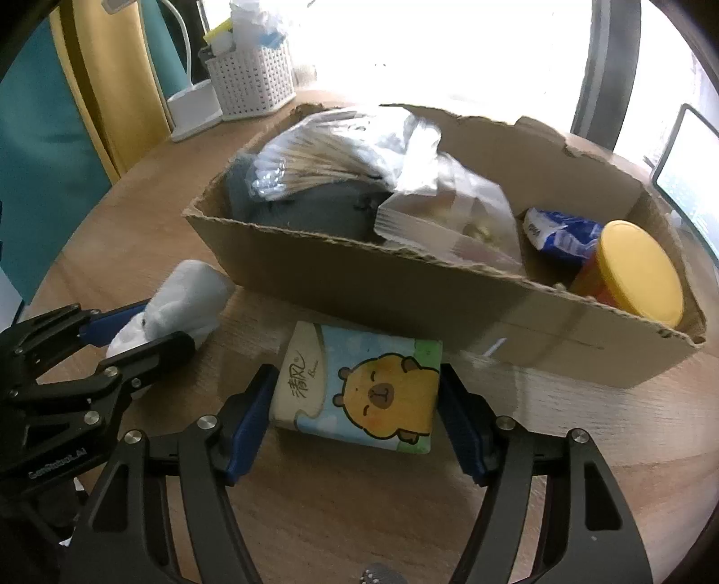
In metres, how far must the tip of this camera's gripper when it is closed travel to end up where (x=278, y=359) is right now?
0.041

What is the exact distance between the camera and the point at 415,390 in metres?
0.096

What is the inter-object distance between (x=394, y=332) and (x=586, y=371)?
102 mm

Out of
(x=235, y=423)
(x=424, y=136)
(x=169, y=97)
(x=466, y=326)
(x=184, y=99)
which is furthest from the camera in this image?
(x=169, y=97)

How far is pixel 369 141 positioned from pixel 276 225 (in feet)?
0.193

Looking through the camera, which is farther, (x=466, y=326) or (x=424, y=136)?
(x=424, y=136)

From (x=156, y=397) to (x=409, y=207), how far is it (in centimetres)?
17.2

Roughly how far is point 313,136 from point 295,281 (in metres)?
0.069

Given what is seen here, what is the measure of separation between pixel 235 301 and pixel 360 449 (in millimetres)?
110

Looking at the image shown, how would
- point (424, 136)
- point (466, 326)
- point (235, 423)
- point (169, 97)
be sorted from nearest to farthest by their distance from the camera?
point (235, 423), point (466, 326), point (424, 136), point (169, 97)

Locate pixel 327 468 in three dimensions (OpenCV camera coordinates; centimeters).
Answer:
(-1.2, 7.8, 10.6)

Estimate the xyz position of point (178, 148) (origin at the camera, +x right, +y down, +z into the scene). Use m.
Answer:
(-0.278, -0.230, 0.325)

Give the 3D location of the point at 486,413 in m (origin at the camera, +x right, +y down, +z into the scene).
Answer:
(0.044, 0.040, 0.079)

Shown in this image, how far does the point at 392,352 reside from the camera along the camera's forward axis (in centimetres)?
10.5

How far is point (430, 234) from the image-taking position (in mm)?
106

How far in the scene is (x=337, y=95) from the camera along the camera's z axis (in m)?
0.358

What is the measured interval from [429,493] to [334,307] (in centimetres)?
9.9

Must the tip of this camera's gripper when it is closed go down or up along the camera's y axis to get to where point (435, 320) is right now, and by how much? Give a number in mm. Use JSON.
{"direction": "up", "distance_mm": 26}

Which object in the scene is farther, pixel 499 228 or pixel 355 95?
pixel 355 95

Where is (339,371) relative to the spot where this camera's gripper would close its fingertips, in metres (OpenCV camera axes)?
(-0.007, -0.007, -0.026)

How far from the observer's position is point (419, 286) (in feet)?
0.286

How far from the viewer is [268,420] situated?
9.8 cm

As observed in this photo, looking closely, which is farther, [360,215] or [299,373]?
[360,215]

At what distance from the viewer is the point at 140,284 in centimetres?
17.7

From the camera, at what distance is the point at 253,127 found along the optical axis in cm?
31.0

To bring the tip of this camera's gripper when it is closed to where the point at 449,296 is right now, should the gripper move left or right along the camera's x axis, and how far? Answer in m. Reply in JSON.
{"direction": "right", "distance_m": 0.029}

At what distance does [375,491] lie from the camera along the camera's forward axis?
9.9 centimetres
